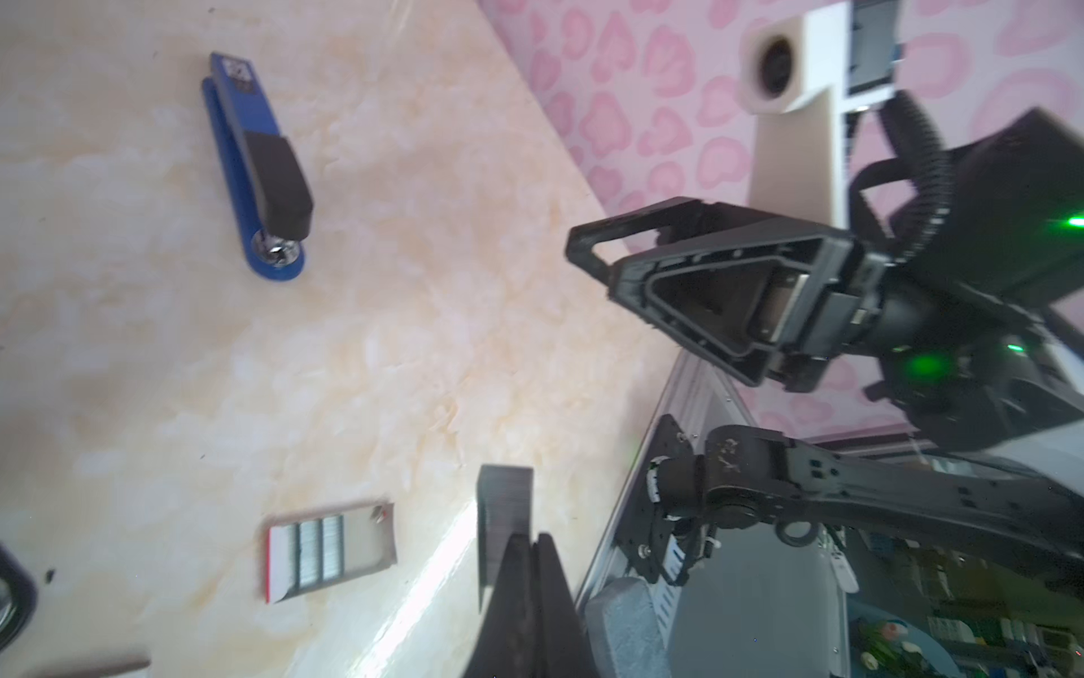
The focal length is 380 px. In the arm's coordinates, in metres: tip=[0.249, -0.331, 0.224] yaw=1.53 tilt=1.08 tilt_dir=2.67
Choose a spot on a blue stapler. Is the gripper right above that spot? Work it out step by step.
Blue stapler: pixel (265, 179)
Spot straight below the gripper: (317, 548)
Offset right in the image: about -0.086 m
Offset up in the image: about 0.190 m
Image right, in the arm's axes = (cos(yaw), sin(yaw)) = (cos(1.53), sin(1.53)) = (0.041, 0.999)
Image up, in the arm's axes = (-sin(yaw), cos(yaw)) = (-0.999, 0.041)
Move = offset right * image right + offset up * image up = -0.086 * (0.041, 0.999) + 0.190 * (-0.999, 0.041) = (-0.193, -0.078) m
Target = tip + move = (0.249, -0.331) + (-0.193, -0.078) = (0.056, -0.409) m
Distance to move = sqrt((-0.193)^2 + (-0.078)^2) = 0.208 m
Lined up (within 0.02 m)? 0.208 >= 0.02, so no
